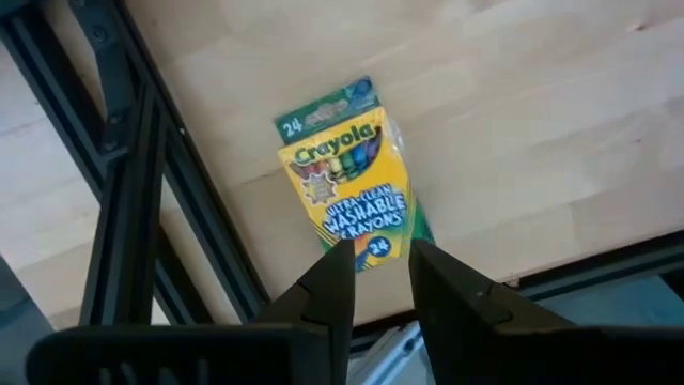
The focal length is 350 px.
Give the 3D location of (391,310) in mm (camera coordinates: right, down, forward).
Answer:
(38, 92, 279)

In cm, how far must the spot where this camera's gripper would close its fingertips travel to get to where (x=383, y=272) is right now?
16.6

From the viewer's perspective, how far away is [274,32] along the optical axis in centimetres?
22.2

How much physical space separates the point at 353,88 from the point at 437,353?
188 mm

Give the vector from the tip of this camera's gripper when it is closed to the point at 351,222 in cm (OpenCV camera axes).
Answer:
(-0.6, -0.2, 11.5)

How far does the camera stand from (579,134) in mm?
232

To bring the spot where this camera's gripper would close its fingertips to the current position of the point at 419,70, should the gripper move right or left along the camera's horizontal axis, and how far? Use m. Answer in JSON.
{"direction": "right", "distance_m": 0.038}

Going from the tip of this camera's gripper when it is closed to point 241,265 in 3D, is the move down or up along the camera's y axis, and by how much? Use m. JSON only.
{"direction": "down", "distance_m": 0.032}

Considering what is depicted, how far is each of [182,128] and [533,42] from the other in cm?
23.8

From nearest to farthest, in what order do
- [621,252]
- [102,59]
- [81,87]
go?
[102,59]
[81,87]
[621,252]

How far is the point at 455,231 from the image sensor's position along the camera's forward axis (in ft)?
0.843

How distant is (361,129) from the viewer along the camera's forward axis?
0.208 metres

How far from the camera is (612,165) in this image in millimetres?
237

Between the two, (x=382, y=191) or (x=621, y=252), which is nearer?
(x=382, y=191)

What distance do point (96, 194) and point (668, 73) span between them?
0.387 meters

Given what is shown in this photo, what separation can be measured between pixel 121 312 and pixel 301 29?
18.6 cm

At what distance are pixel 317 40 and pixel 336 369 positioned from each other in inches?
8.02

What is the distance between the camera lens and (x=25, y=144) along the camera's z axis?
0.805ft

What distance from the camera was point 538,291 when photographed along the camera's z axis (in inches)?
10.38

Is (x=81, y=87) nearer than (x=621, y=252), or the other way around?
(x=81, y=87)

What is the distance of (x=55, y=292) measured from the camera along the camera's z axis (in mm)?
283

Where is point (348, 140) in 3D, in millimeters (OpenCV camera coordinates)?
(2, -34, 210)

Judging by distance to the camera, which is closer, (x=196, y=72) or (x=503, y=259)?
(x=196, y=72)

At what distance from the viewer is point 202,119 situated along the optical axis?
0.789ft

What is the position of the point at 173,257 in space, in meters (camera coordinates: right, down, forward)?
(-0.130, 0.047, 0.262)

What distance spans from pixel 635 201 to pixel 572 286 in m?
0.075

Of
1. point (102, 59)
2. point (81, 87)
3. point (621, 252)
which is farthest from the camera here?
point (621, 252)
